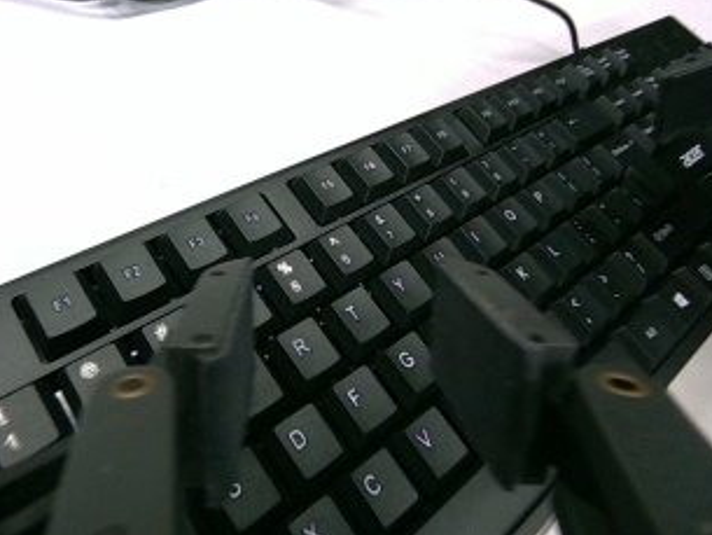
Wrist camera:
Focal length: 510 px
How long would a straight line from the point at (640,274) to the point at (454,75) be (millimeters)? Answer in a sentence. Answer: In the real scene, the point at (640,274) and the point at (454,75) are separated by 129 mm, point to point.
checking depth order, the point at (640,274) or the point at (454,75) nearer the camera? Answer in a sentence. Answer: In the comparison between the point at (640,274) and the point at (454,75), the closer to the camera is the point at (640,274).
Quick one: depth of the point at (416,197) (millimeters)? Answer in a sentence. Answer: Looking through the camera, the point at (416,197) is about 174 mm away.
